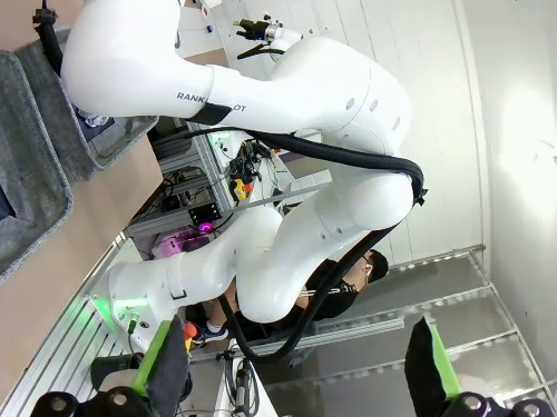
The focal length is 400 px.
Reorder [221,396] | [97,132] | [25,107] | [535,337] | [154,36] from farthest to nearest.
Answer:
[535,337] → [221,396] → [97,132] → [25,107] → [154,36]

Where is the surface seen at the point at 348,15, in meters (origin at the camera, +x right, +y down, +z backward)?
(0.554, -1.555, -2.961)

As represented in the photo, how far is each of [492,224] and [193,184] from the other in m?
2.762

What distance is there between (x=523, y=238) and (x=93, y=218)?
3.124 meters

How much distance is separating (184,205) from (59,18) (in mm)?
1584

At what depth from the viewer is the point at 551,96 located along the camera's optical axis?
1971 millimetres

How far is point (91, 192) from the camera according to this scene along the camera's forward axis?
0.635m

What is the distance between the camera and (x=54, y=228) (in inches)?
16.18

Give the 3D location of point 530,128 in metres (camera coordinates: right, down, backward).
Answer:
(1.702, -0.563, -2.339)

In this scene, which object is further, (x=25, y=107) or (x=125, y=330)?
(x=125, y=330)

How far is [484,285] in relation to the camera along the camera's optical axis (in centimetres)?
353.4

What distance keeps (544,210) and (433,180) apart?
4.048 feet

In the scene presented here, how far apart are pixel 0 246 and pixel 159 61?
30.3cm

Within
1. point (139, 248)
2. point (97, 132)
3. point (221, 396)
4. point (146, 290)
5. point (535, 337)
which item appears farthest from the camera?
point (535, 337)

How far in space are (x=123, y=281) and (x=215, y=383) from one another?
0.428 metres

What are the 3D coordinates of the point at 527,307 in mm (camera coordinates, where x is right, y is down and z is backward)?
(2085, 802, -2868)

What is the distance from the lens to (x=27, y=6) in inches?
20.16

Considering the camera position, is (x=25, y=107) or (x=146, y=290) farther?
(x=146, y=290)

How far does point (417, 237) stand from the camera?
12.460ft

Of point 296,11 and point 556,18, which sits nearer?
point 556,18

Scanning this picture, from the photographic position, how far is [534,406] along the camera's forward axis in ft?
0.273

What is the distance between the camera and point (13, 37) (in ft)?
1.575

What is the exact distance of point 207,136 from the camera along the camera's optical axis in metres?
1.834
